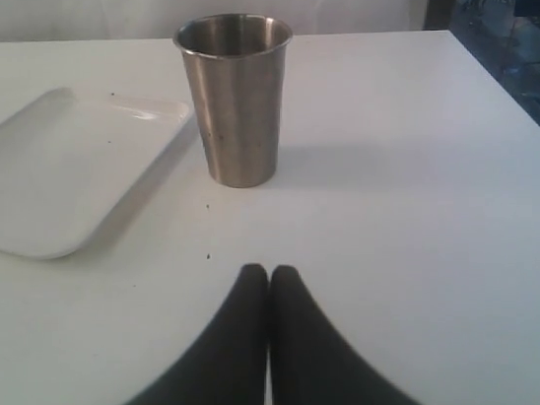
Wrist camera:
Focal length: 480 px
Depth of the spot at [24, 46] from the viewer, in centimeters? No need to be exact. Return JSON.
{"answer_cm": 70}
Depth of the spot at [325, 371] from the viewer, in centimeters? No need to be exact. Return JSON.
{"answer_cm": 7}
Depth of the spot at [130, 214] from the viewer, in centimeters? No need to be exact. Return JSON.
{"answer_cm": 39}
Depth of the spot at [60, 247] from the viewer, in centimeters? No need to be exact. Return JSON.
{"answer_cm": 35}
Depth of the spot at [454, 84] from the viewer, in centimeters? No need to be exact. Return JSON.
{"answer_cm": 57}
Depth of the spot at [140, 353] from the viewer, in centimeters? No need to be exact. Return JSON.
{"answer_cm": 29}
